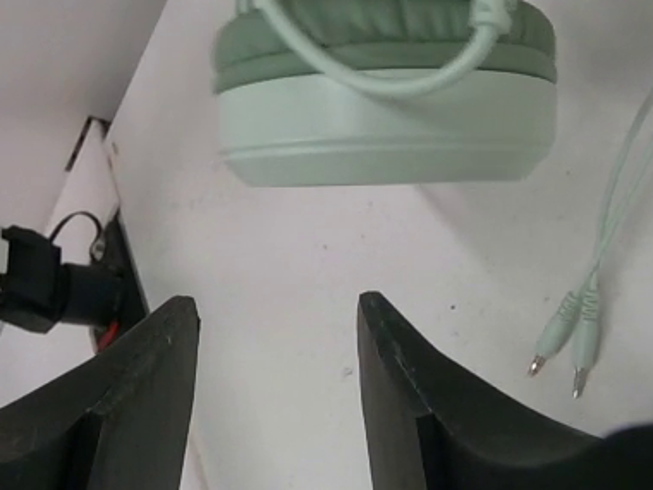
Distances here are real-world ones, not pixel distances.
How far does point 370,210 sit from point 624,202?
0.168 meters

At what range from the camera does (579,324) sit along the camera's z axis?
0.985 ft

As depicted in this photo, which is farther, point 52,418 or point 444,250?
point 444,250

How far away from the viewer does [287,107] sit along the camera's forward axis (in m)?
0.173

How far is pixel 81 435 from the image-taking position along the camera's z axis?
0.075m

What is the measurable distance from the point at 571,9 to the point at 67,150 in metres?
0.767

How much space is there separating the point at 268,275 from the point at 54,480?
44.2 cm

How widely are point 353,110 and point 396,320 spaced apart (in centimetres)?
6.3

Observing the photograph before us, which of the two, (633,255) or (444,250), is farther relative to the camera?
(444,250)

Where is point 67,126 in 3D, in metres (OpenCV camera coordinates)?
(-0.353, -0.162, 0.908)

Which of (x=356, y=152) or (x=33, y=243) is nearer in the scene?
(x=356, y=152)

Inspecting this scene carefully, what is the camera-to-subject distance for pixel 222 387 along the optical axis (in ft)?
1.735

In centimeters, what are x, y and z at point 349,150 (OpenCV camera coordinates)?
(0.6, -2.4, 16.9)

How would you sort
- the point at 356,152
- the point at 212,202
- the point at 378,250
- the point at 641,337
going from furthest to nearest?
the point at 212,202
the point at 378,250
the point at 641,337
the point at 356,152

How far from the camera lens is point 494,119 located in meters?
0.171

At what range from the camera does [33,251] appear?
62.8cm

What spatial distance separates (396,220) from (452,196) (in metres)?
0.045

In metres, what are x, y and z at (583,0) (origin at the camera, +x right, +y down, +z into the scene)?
(0.125, -0.119, 0.328)

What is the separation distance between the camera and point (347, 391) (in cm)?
41.4

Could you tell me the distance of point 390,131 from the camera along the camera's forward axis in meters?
0.166

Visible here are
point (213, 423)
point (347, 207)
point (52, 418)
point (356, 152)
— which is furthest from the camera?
point (213, 423)

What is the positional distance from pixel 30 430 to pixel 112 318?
2.114 feet

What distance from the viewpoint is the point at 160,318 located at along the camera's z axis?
0.126 m
